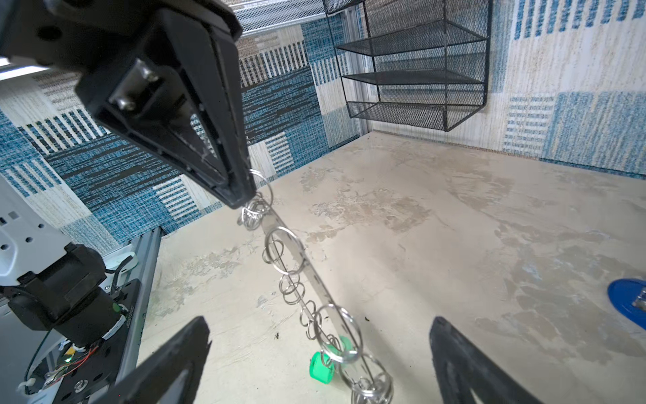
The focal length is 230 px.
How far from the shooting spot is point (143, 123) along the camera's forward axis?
11.5cm

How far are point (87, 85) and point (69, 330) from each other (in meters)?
0.390

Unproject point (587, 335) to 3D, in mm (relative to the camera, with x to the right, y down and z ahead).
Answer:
(239, 114, 202)

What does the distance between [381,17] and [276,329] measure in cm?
71.9

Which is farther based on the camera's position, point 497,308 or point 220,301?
point 220,301

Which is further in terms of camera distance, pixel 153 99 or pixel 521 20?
pixel 521 20

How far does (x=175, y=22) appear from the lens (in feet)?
0.290

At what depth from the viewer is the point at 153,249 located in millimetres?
551

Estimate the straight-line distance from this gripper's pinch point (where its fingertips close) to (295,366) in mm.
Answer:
197

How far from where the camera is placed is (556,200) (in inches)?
12.98

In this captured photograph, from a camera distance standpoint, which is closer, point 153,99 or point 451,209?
point 153,99

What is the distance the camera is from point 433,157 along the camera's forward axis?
0.529 m

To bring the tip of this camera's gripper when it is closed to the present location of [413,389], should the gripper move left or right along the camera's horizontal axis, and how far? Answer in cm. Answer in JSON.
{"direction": "right", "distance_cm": 8.6}

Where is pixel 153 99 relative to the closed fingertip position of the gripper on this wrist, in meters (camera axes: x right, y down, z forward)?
(-0.078, -0.095, 0.013)

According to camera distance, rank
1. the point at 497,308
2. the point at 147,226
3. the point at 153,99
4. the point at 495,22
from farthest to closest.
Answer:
the point at 147,226 > the point at 495,22 > the point at 497,308 > the point at 153,99

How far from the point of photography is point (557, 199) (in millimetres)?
332

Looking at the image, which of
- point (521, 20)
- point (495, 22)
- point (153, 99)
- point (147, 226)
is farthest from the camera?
point (147, 226)

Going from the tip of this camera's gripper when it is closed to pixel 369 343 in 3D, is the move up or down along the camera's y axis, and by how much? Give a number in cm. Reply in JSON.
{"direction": "down", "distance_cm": 9.6}

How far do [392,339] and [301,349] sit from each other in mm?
102

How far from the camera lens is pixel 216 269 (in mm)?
420

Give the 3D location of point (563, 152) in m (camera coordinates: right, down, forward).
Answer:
(0.436, -0.079, 0.404)

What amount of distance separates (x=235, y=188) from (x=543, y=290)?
322mm

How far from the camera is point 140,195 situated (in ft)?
1.963

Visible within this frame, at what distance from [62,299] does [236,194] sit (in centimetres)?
36.2

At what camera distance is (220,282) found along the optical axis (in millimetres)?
387

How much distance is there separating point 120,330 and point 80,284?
92mm

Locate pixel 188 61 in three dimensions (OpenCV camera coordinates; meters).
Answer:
(-0.054, -0.053, 0.093)
